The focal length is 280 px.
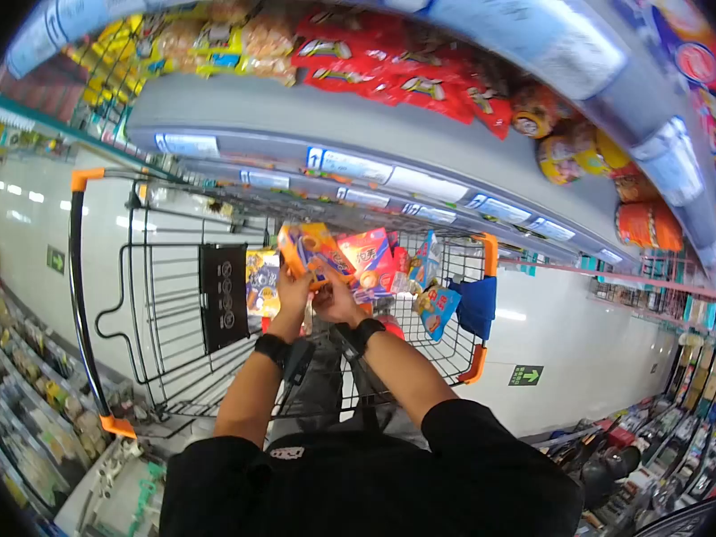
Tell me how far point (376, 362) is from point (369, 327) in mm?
67

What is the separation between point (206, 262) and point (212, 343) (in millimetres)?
179

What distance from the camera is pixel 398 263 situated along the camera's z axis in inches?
25.26

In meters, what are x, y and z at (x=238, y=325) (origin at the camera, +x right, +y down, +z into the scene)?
(-0.292, 0.138, 0.616)

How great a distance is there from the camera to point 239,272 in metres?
0.63

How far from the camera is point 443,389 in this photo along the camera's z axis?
353 millimetres

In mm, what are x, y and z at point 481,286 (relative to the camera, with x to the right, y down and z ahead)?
(247, 36, 512)

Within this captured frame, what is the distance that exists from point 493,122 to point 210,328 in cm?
62.8

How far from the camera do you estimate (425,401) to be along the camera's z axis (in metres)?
0.34

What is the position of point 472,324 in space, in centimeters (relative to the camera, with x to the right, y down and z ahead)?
(24.3, 11.9, 54.7)

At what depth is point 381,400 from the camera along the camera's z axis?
1.967 feet

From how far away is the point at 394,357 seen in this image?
42.5 centimetres

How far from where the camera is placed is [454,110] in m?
0.27

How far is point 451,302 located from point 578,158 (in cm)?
43.0

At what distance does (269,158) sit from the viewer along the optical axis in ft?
1.04

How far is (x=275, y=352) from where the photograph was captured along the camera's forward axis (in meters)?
0.40
